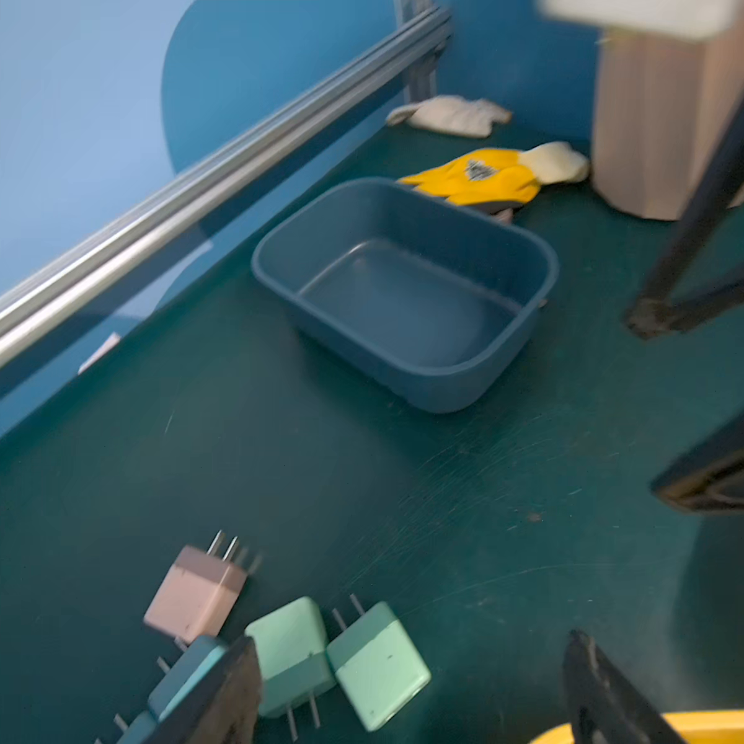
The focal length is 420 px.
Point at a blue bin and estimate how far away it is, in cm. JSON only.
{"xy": [415, 285], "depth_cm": 39.4}
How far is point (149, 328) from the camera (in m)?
0.405
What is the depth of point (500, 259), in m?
0.358
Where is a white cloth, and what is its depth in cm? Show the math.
Position in the image: (448, 115)
Edges: (397, 108), (507, 122)
Size in pixels = sqrt((507 - 397)^2 + (122 - 108)^2) = 111 px
Physical size ≈ 14.7 cm
Distance = focal length * physical size / size in pixels = 420 * 14.7 / 111 = 55.6 cm
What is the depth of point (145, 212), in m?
0.376
